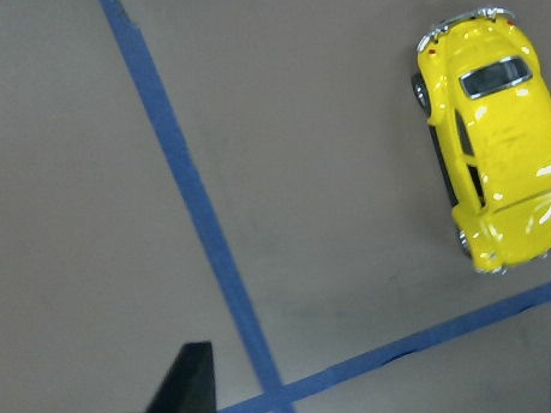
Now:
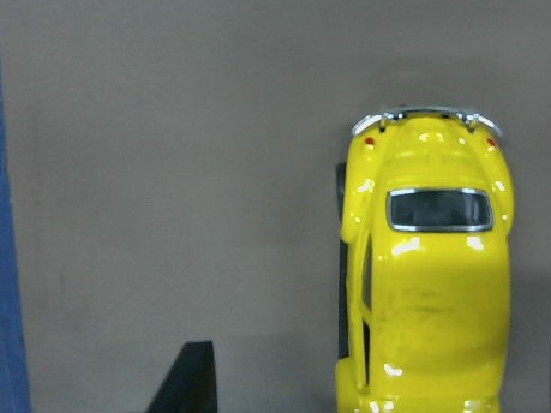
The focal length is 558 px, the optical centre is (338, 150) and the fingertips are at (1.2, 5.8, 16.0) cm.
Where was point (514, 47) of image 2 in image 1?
out of view
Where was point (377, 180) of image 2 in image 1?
[448, 74]
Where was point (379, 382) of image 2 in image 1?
[494, 198]
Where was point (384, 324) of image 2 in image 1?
[486, 159]
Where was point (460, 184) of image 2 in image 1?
[500, 56]
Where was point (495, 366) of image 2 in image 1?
out of view
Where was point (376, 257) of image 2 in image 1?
[466, 120]
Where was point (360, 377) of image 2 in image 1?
[476, 205]
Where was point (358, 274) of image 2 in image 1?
[455, 138]
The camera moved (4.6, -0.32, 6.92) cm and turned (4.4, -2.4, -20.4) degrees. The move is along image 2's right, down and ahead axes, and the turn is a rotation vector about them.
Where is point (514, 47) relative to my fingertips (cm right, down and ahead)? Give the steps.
In image 1: out of view, so can't triangulate
Depth by eye ≈ 16.4 cm
Right of the camera = (x - centre x) · depth / focal length = (514 - 338) · 16.4 / 558 = 5.2 cm
Down from the camera = (y - centre y) · depth / focal length = (47 - 150) · 16.4 / 558 = -3.0 cm
Offset = (right, down, depth) - fingertips = (5.2, -3.0, 16.4) - (1.2, 5.8, 16.0) = (4.0, -8.8, 0.4) cm
Between the fingers? no
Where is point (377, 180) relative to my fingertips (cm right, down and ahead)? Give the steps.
In image 1: (448, 74)
Lens distortion: small
Without the rotation = (448, 74) rotated by (-4.4, 2.4, 20.4) degrees = (484, 163)
Parallax in x = 484 - 377 = 107 px
Pixels from centre = 484 - 338 = 146 px
Depth = (focal length · move right - pixels from centre · move ahead) / parallax = (558 · 4.6 - 146 · 6.92) / 107 = (2566.8 - 1010.32) / 107 = 1556.48 / 107 = 14.5 cm
Right of the camera = (x - centre x) · depth / focal length = (377 - 338) · 14.5 / 558 = 1.0 cm
Down from the camera = (y - centre y) · depth / focal length = (180 - 150) · 14.5 / 558 = 0.8 cm
Offset = (right, down, depth) - fingertips = (1.0, 0.8, 14.5) - (1.2, 5.8, 16.0) = (-0.2, -5.0, -1.5) cm
Between the fingers? no
